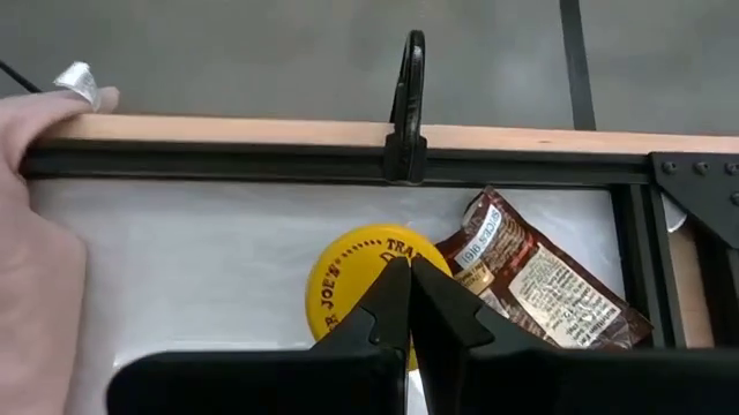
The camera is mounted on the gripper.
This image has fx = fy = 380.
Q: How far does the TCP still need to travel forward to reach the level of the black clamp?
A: Around 0.127 m.
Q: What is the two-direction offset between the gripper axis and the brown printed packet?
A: 0.086 m to the right, 0.065 m down.
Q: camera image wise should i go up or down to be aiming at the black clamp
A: Up.
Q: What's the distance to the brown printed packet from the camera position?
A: Around 0.224 m.
